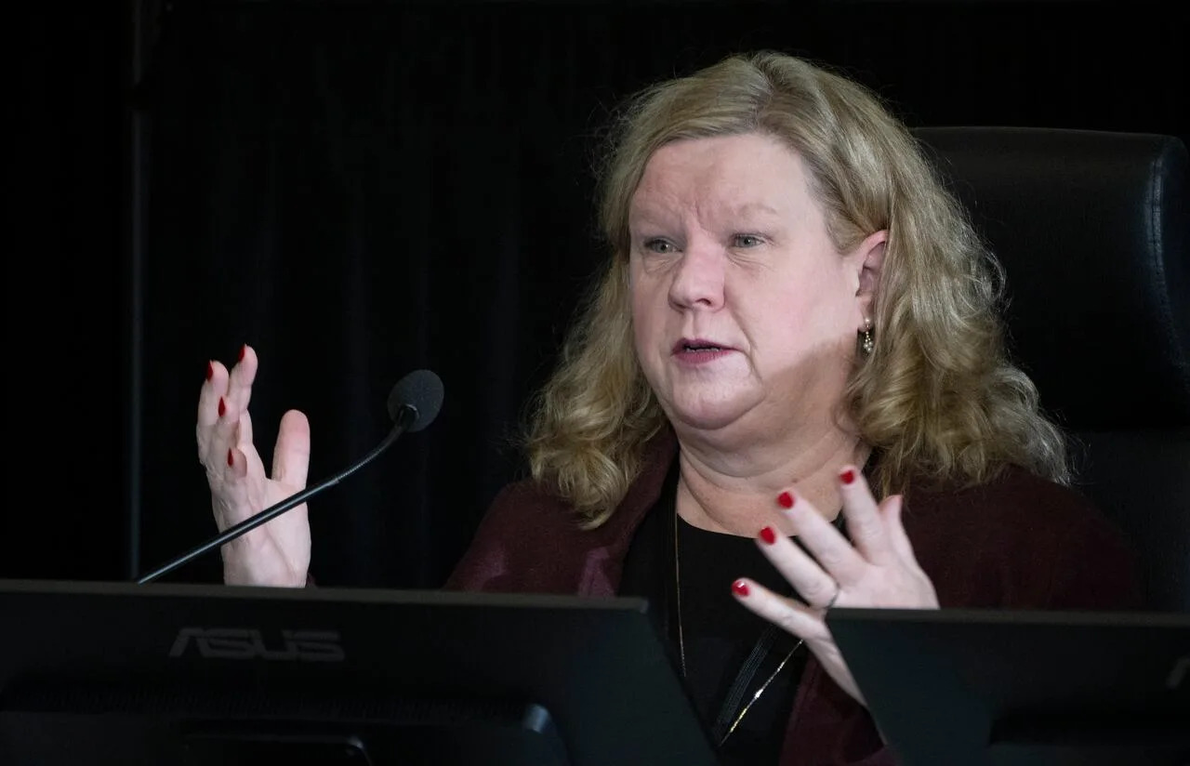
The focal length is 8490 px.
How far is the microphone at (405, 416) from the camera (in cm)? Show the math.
Edge pixels: (149, 582), (429, 369)
Physical size parallel to the image plane ~ 21.8 cm
Size in the image = sqrt((429 - 149)**2 + (582 - 369)**2) = 352 px
Depth = focal length * physical size / size in the image = 8490 * 21.8 / 352 = 525.8 cm
